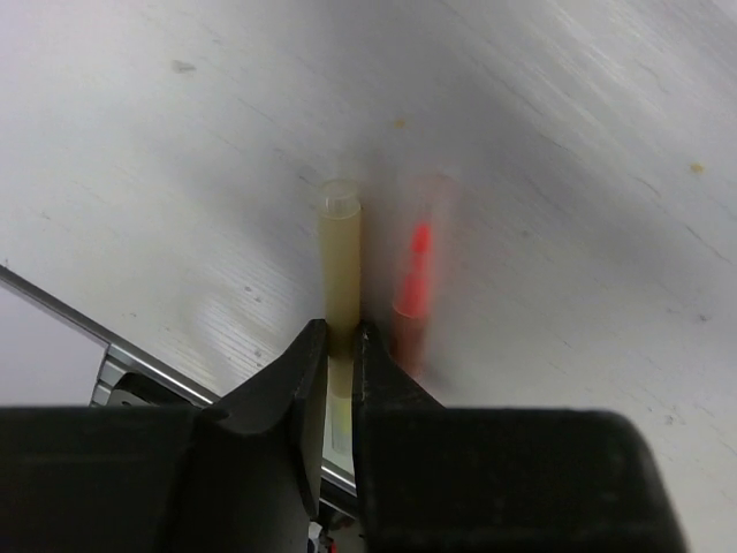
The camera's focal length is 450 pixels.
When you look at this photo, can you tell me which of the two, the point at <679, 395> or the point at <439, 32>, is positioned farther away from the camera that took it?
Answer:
the point at <679, 395>
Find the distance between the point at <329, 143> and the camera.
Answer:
11.0 cm
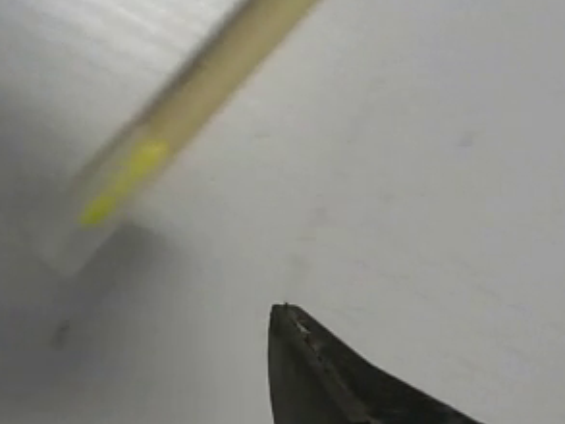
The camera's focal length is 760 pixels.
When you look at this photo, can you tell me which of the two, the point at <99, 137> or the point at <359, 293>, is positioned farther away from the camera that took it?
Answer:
the point at <359, 293>
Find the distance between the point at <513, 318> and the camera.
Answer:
24.2 cm
